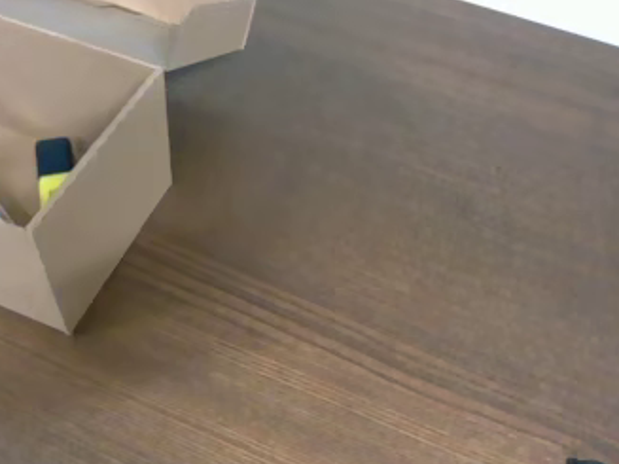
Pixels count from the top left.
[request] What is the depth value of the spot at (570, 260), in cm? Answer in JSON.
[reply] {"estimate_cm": 44.1}
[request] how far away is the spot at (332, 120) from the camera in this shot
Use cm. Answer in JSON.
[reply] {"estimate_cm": 49.7}
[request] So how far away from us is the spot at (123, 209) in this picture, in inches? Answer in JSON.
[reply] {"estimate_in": 14.6}
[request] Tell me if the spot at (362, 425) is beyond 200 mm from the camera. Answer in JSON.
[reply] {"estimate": true}
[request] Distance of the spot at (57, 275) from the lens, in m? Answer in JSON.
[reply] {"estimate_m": 0.313}
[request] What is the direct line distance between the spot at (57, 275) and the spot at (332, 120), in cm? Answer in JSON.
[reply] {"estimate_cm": 26.1}
